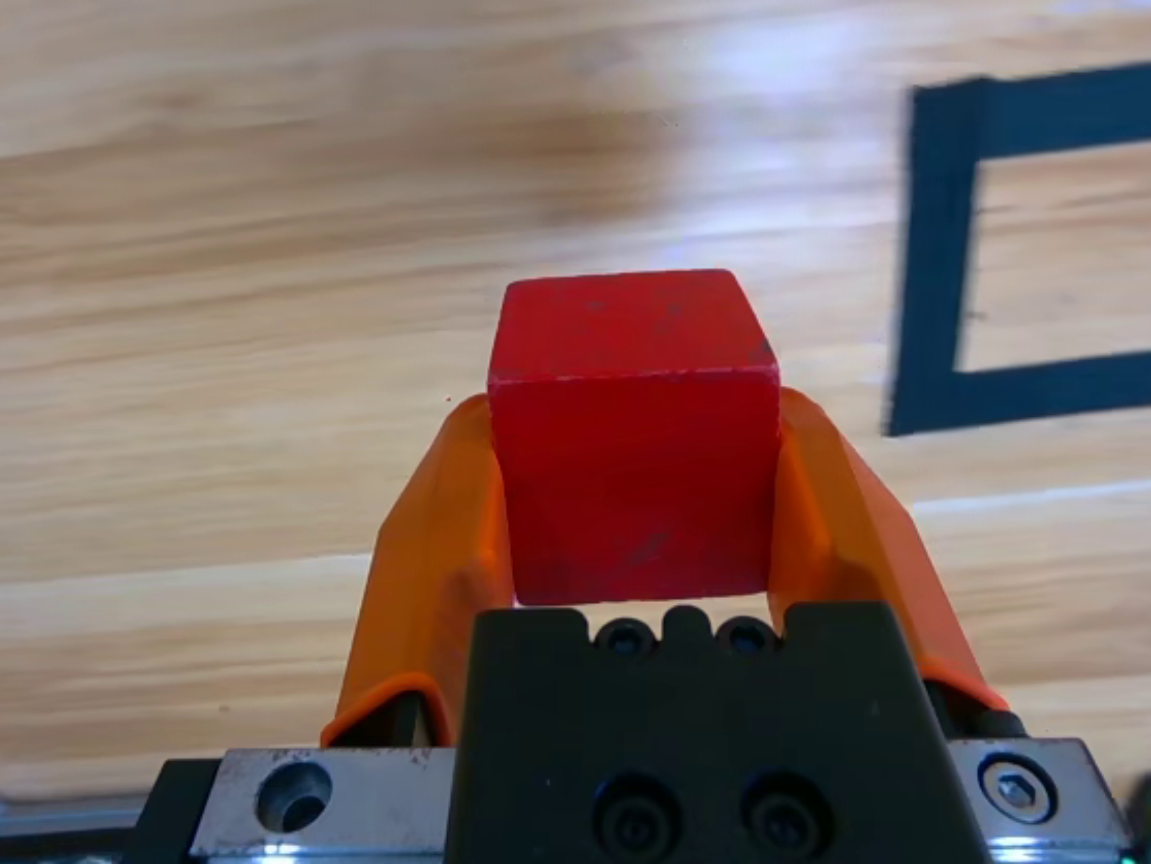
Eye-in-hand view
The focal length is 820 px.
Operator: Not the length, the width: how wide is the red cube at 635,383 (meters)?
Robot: It's about 0.039 m across.
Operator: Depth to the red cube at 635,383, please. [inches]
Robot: Close to 4.3 in.
